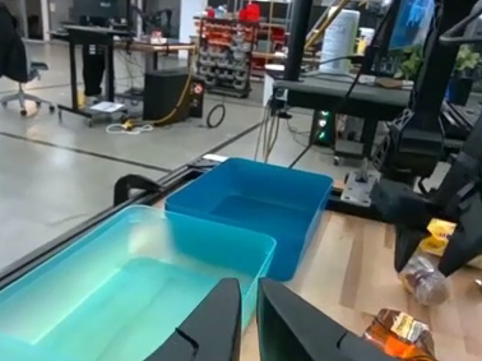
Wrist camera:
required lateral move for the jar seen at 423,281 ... Right.
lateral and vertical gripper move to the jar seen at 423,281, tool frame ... Right: 9.3in, then down: 6.9in.
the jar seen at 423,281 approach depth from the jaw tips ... 13.2in.
